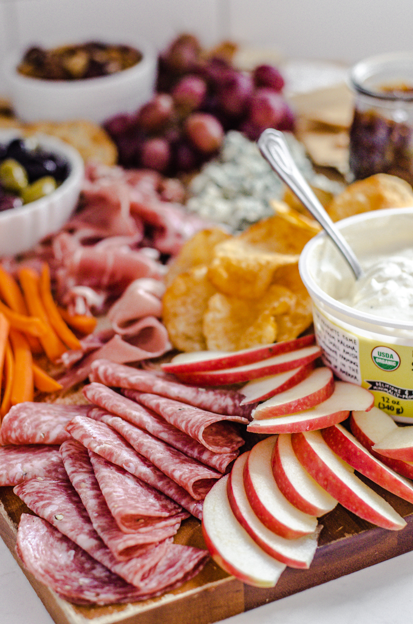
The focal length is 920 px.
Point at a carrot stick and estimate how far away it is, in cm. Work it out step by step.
Pixel: (40, 312)
Edges: (22, 267), (58, 358)
Apparent size = sqrt((58 - 22)^2 + (358 - 267)^2) = 98 px
Real size ≈ 5.0 cm
Depth = focal length * real size / apparent size = 920 * 5.0 / 98 = 46.9 cm
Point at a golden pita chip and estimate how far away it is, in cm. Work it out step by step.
Pixel: (245, 319)
Edges: (204, 333), (295, 301)
Apparent size = sqrt((295 - 204)^2 + (333 - 301)^2) = 96 px
Real size ≈ 4.7 cm
Depth = focal length * real size / apparent size = 920 * 4.7 / 96 = 45.0 cm
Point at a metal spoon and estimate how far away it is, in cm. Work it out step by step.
Pixel: (302, 190)
Edges: (262, 133), (361, 274)
Apparent size = sqrt((361 - 262)^2 + (274 - 133)^2) = 172 px
Real size ≈ 7.9 cm
Depth = focal length * real size / apparent size = 920 * 7.9 / 172 = 42.3 cm
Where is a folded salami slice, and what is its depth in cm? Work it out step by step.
Pixel: (170, 389)
Edges: (92, 367), (252, 409)
Apparent size = sqrt((252 - 92)^2 + (409 - 367)^2) = 165 px
Real size ≈ 7.5 cm
Depth = focal length * real size / apparent size = 920 * 7.5 / 165 = 41.8 cm
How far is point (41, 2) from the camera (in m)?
0.739
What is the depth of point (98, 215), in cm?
53.3
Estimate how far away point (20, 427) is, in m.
0.401
